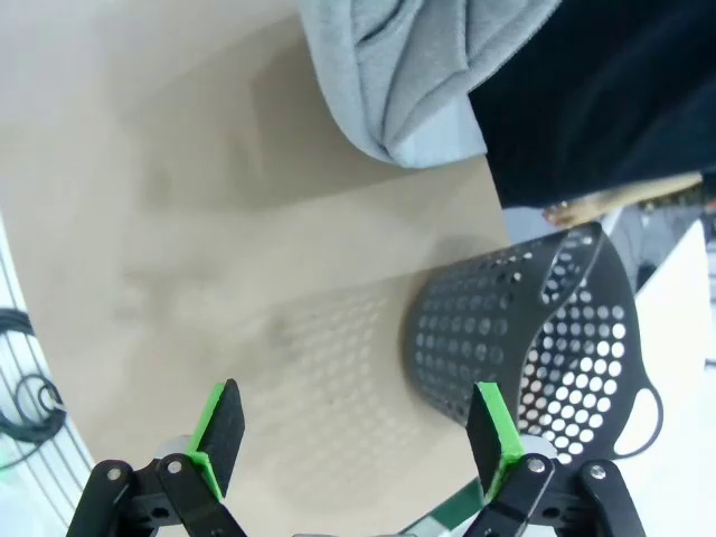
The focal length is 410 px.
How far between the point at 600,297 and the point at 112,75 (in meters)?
0.57

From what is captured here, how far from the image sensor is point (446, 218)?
0.51 meters

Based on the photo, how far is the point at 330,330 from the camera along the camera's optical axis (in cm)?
43.5

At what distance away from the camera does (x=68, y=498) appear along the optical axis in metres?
0.41

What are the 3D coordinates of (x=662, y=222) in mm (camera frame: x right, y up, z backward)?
(2768, 521, -2927)

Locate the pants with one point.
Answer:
(393, 79)

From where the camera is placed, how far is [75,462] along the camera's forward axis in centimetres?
41.6

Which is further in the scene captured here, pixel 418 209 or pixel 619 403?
pixel 418 209

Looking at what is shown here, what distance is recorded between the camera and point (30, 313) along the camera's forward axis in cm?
29.3

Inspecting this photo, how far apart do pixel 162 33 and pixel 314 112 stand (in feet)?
0.65

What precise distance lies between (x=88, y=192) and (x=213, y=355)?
0.660ft

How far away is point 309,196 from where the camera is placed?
1.391ft

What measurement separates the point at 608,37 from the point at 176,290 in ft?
1.83

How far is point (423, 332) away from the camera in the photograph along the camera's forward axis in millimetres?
435

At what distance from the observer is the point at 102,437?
1.062 ft

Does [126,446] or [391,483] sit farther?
[391,483]

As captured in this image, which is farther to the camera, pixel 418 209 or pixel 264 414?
pixel 418 209

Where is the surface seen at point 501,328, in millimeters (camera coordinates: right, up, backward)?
(117, -40, -317)
